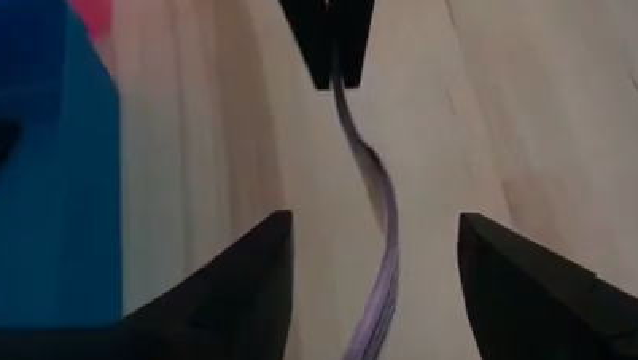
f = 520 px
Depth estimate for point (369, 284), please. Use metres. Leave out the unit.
0.245
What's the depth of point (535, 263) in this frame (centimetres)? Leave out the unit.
8.2
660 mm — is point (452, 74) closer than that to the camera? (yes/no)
yes
